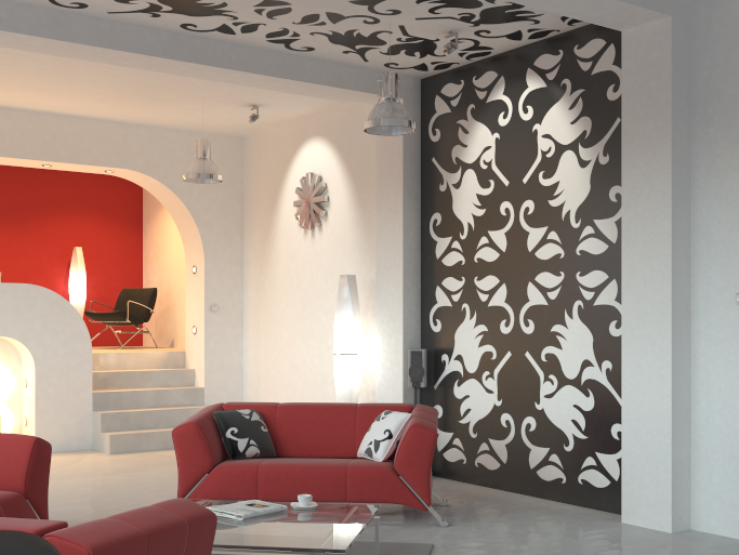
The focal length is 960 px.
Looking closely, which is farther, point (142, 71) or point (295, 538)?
point (142, 71)

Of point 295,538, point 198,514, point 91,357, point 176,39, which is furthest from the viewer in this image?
point 91,357

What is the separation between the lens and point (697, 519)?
242 inches

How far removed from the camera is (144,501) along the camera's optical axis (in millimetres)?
7128

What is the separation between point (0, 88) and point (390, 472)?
17.5 ft

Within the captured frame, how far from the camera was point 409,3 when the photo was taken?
658cm

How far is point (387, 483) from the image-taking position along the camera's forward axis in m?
6.25

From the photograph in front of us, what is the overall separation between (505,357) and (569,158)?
5.37 feet

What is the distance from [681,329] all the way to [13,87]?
20.6 ft

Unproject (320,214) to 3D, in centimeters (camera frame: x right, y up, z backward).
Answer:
(-49, 63, -977)

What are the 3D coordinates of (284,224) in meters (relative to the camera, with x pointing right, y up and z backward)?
(-0.93, 0.57, -10.48)

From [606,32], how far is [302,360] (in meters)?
4.78

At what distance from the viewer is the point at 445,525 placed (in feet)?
20.5

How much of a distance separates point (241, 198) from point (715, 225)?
6.34 metres

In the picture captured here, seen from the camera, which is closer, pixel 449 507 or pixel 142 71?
pixel 449 507

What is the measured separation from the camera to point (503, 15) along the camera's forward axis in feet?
22.4

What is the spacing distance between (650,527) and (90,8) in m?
5.13

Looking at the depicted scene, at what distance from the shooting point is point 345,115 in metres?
9.56

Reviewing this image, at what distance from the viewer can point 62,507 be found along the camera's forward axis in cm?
688

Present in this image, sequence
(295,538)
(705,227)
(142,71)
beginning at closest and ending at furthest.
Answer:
(295,538) → (705,227) → (142,71)

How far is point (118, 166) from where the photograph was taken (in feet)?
34.0

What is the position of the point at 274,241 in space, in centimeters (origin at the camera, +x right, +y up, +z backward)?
(-105, 39, -1064)

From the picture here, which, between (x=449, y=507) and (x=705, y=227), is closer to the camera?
(x=705, y=227)
